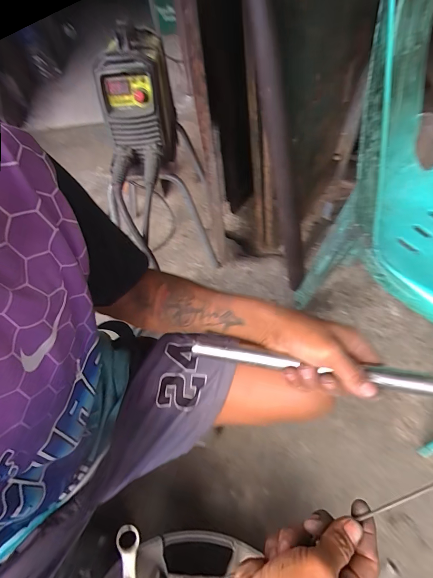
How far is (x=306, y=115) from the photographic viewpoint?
30.88 inches

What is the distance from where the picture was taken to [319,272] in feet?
2.312

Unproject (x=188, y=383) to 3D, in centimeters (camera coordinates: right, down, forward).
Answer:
(-4.1, 13.7, 44.4)

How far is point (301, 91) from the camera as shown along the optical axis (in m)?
0.685

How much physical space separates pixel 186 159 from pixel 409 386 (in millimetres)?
1202

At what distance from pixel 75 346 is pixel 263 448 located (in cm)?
54.1

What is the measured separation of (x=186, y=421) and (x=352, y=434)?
0.406 metres

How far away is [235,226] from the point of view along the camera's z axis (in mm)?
1071

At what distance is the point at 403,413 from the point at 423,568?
0.848 feet

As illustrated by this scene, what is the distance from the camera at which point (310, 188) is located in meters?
1.000

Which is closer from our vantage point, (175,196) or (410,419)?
(410,419)

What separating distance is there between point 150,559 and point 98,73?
879 millimetres

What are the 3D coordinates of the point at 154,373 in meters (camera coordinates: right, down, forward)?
(-0.092, 0.124, 0.456)

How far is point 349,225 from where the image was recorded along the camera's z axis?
23.11 inches

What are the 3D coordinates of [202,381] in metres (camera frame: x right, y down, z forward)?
(-0.020, 0.131, 0.438)

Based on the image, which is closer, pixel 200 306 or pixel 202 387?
pixel 200 306

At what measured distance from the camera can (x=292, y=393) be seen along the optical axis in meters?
0.422

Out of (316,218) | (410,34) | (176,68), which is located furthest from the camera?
(176,68)

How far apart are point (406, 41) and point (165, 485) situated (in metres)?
0.840

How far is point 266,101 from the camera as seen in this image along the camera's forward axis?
584 millimetres

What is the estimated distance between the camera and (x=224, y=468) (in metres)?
0.639

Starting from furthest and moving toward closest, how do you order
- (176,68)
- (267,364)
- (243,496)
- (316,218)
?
(176,68) > (316,218) > (243,496) > (267,364)

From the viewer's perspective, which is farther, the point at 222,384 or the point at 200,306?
the point at 222,384
